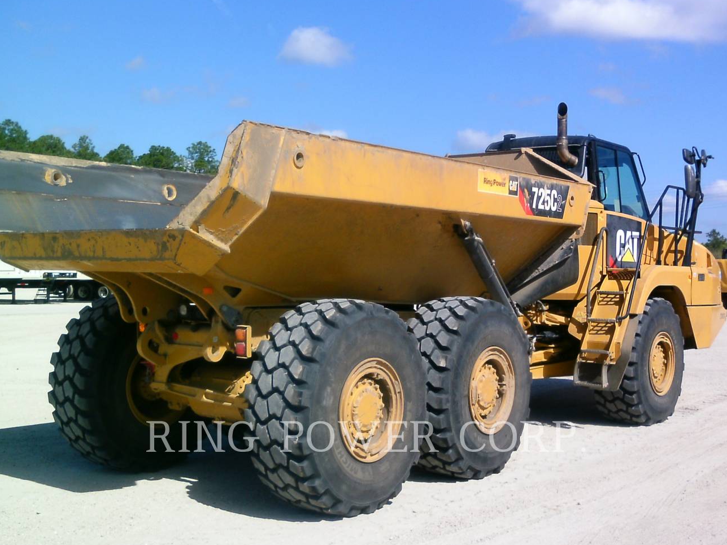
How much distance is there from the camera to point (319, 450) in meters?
4.48

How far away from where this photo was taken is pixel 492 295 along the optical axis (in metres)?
6.16

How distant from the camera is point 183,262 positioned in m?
4.12

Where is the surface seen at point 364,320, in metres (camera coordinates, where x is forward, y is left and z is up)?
(4.76, 0.00, -0.28)

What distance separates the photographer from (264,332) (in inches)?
198

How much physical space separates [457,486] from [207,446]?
2193 mm

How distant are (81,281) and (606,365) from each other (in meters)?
26.9

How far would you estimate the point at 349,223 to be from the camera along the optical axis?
191 inches

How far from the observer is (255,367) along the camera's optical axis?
15.0ft

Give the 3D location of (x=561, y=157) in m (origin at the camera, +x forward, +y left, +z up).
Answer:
(7.29, -1.72, 1.00)

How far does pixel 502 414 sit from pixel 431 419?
0.80 metres

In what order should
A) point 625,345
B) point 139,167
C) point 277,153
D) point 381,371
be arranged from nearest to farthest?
point 277,153 → point 381,371 → point 139,167 → point 625,345

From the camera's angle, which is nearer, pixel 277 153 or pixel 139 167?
pixel 277 153

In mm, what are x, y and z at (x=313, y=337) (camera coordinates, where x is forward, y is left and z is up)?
(4517, 271, -353)

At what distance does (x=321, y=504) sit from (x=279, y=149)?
193cm

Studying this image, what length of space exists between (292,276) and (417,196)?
902 millimetres

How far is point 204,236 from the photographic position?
13.3ft

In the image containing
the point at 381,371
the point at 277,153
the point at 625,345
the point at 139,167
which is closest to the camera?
the point at 277,153

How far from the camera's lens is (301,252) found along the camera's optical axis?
491 cm

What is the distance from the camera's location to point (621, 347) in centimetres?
719

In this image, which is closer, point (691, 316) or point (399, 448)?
point (399, 448)

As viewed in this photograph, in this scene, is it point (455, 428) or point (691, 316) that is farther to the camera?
point (691, 316)

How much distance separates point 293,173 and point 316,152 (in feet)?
0.70
